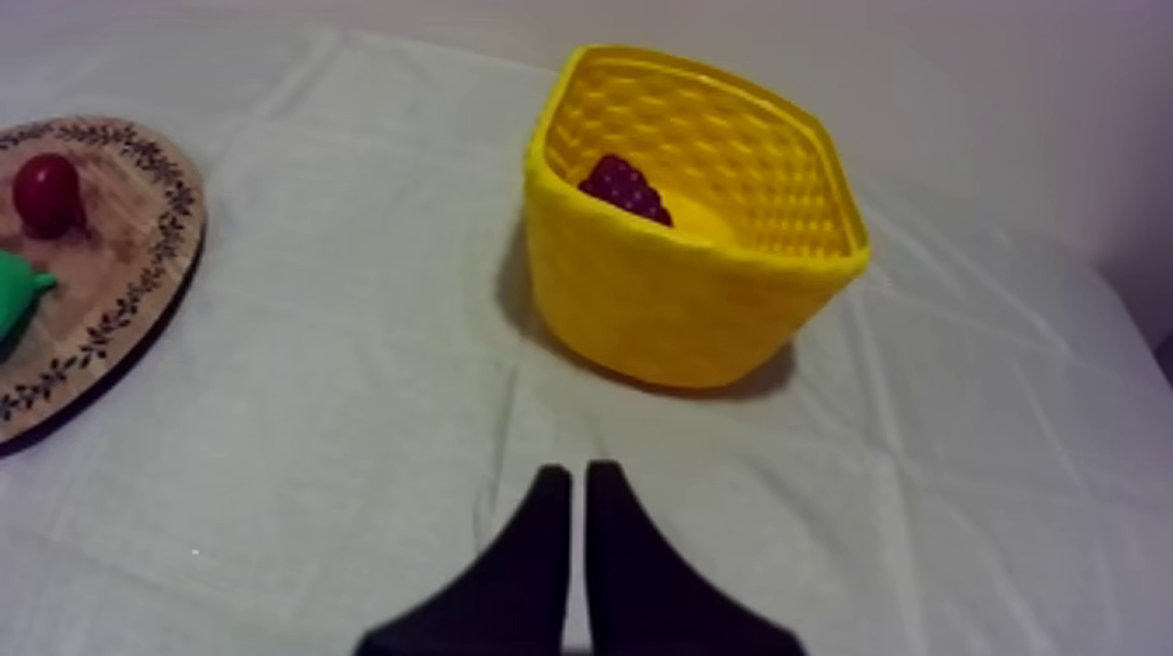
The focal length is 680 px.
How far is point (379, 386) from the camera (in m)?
0.314
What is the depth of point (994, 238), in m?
0.644
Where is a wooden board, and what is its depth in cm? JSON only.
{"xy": [123, 262], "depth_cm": 31.0}
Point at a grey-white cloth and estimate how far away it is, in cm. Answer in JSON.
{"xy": [315, 437], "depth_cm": 28.5}
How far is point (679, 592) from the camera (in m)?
0.076
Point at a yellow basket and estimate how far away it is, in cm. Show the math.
Pixel: (681, 306)
Edges: (524, 165), (841, 289)
Size in the image = √((841 − 524)² + (289 − 165)²) = 340 px
Real size ≈ 15.9 cm
Distance from the camera = focal length × real size / size in the image = 680 × 15.9 / 340 = 31.8 cm
